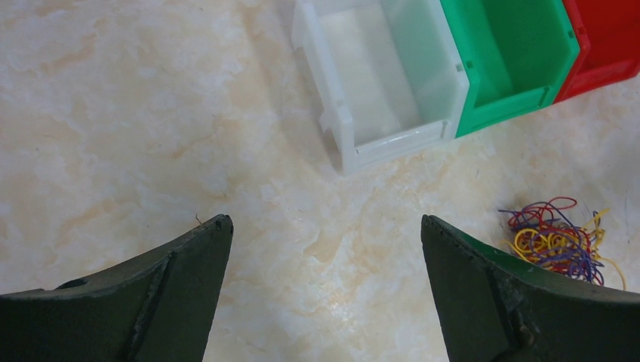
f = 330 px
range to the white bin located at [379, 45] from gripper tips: 27 cm
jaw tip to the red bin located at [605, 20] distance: 44 cm
